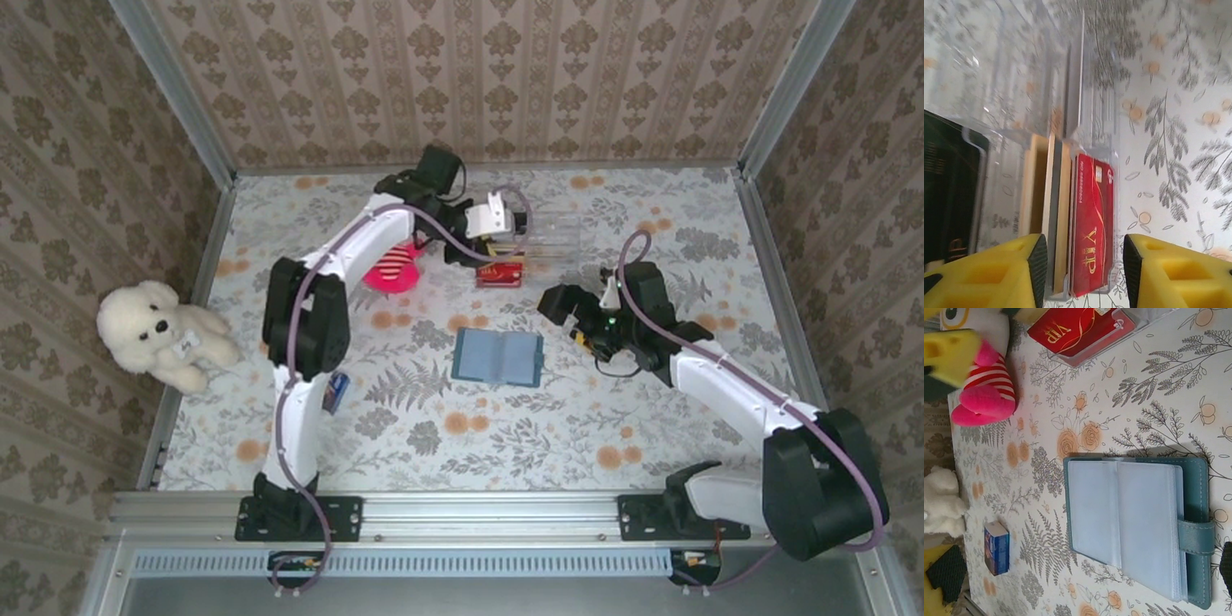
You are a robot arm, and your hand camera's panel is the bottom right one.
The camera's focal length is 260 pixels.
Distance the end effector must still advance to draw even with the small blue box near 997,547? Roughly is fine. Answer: Roughly 26 cm
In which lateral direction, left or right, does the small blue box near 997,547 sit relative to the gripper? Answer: Left
